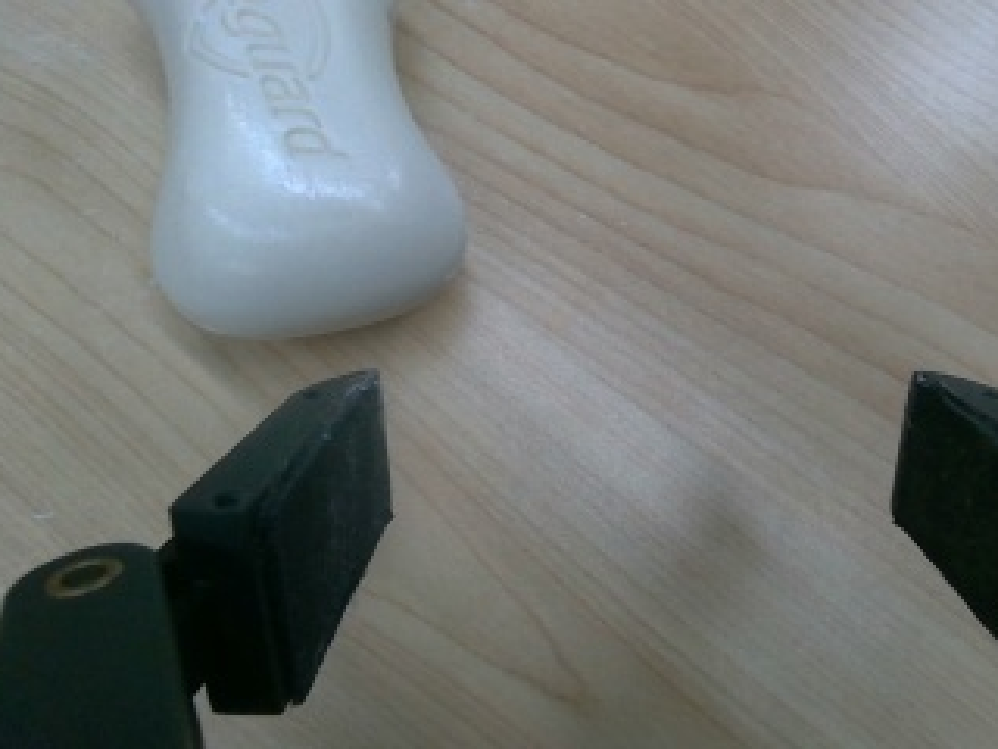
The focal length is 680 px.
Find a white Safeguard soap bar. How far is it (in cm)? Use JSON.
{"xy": [307, 220], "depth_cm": 10.5}
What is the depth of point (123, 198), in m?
0.132
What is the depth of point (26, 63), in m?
0.137
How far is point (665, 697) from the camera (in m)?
0.118
